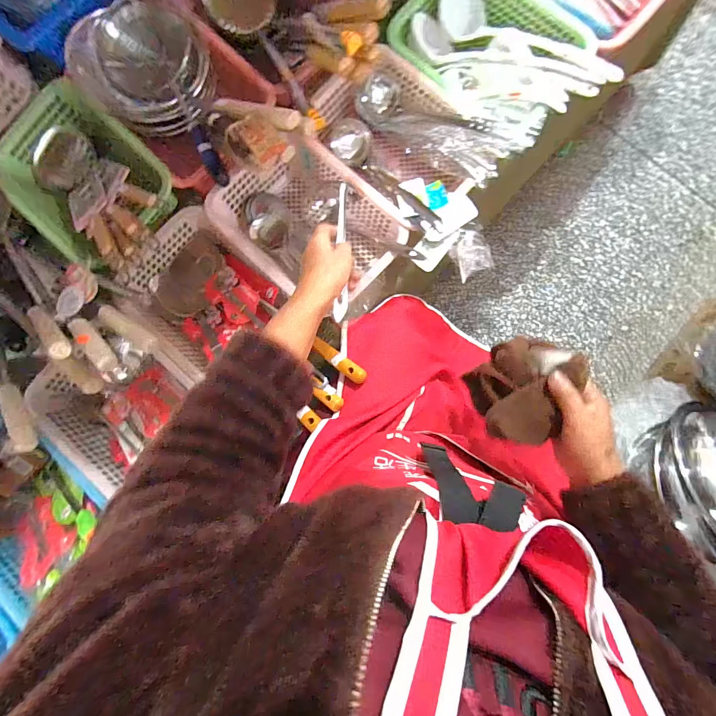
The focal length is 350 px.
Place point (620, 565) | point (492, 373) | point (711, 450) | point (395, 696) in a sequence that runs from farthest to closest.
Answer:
1. point (711, 450)
2. point (492, 373)
3. point (620, 565)
4. point (395, 696)

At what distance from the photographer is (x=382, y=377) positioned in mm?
518

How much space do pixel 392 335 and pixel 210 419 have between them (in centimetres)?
30.8

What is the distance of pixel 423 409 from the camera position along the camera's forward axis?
529 mm

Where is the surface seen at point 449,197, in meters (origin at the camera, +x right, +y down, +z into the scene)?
(0.147, -0.260, 0.570)

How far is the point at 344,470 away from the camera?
408 millimetres

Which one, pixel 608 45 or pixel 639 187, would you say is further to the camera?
pixel 639 187

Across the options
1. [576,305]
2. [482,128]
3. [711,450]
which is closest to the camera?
[482,128]

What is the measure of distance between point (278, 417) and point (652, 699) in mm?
315

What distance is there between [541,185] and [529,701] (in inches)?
48.22

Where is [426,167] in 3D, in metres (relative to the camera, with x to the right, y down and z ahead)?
(0.126, -0.354, 0.653)

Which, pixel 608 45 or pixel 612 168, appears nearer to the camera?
pixel 608 45

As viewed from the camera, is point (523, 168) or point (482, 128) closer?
point (482, 128)

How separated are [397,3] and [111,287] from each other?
68.1cm

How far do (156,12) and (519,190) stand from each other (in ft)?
3.13

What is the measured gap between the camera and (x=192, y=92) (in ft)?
2.00

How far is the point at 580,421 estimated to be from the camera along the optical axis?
367mm

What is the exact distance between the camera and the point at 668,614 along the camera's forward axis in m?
0.29

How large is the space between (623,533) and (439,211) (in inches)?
18.83

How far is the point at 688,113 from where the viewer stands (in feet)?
3.46

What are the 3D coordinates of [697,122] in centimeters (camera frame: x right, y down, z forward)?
(101.6, -70.6, 105.0)

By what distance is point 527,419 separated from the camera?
40.1 cm

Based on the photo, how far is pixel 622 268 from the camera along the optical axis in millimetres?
1041
